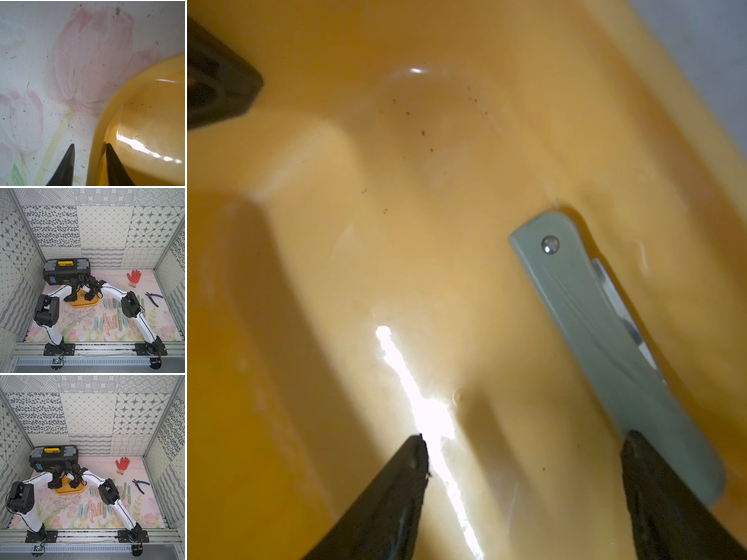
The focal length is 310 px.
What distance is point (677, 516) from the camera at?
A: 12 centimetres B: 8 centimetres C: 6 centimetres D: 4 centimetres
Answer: C
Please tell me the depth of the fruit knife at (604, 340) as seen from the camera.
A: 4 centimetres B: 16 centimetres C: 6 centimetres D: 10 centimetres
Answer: D
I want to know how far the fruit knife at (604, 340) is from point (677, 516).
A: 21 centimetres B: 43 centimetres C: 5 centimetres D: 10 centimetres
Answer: C
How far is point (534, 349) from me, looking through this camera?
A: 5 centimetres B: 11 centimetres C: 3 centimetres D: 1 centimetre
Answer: B
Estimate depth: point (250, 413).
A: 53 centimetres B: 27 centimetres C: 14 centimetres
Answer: C
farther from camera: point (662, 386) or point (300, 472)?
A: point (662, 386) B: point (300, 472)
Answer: B
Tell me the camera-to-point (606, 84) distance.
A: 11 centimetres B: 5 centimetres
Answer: A
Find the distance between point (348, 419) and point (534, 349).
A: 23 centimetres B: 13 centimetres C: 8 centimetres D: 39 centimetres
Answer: C
